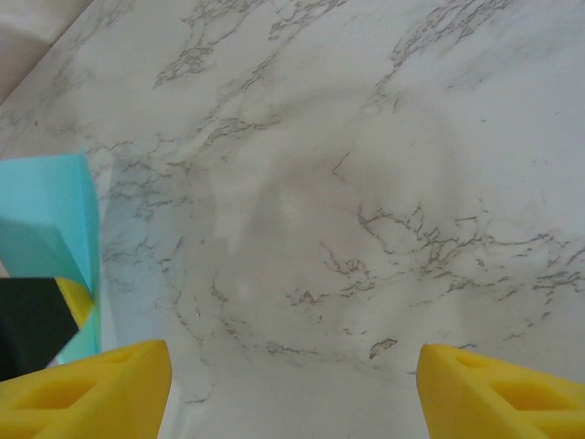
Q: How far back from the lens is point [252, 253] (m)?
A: That's 0.205 m.
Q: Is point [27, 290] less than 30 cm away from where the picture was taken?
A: yes
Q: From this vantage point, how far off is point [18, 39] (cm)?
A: It's about 42.3 cm away.
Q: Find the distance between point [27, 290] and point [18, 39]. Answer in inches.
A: Straight line: 15.1 in.
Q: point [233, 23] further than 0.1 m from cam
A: yes
